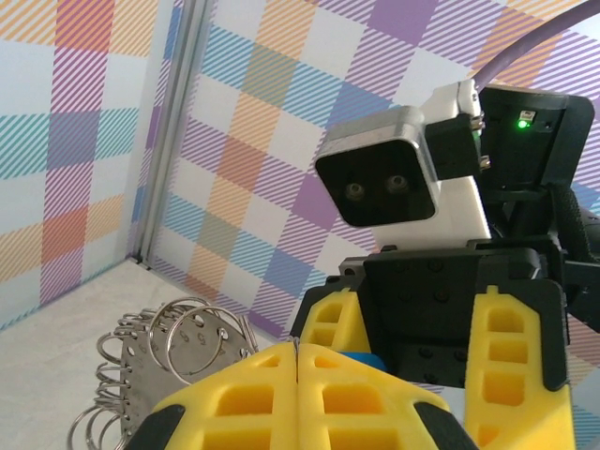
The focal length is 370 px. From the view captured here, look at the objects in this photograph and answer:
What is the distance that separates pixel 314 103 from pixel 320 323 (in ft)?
1.832

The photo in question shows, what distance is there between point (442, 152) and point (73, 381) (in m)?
0.620

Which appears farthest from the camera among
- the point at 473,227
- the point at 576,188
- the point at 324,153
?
the point at 576,188

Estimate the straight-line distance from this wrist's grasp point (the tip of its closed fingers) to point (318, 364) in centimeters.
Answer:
1.4

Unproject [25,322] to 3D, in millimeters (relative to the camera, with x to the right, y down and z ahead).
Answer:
(-443, 158, 600)

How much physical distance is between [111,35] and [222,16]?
0.681ft

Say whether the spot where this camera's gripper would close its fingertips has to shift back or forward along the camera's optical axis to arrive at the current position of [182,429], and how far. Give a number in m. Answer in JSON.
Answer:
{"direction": "back", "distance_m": 0.036}

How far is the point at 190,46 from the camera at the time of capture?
664 millimetres

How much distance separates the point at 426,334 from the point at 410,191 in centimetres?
7.7

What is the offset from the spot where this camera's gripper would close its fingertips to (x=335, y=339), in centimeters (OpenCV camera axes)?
(1.5, 1.1, 5.5)

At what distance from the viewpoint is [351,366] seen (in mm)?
77

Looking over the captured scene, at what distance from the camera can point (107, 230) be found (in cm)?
73.5

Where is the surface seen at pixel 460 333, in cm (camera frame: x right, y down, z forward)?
(7.6, 4.9, 16.8)

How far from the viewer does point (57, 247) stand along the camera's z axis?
628mm

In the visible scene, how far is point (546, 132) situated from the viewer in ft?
0.644

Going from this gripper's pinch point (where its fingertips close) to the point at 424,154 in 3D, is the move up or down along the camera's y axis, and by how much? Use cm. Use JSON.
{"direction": "up", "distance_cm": 6.1}

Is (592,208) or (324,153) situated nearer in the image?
(324,153)

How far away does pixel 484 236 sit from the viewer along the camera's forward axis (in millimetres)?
165

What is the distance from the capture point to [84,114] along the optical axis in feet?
1.814

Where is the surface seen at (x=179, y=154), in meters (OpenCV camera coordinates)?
(-0.243, -0.152, 0.775)

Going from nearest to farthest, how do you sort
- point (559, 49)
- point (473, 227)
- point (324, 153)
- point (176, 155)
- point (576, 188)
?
point (324, 153), point (473, 227), point (559, 49), point (576, 188), point (176, 155)

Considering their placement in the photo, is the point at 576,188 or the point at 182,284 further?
the point at 182,284

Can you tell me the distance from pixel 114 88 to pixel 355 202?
572 mm

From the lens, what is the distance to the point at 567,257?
21.3cm

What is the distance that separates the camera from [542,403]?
0.324ft

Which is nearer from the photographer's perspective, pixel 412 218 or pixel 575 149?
pixel 412 218

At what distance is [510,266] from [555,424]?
5.6 cm
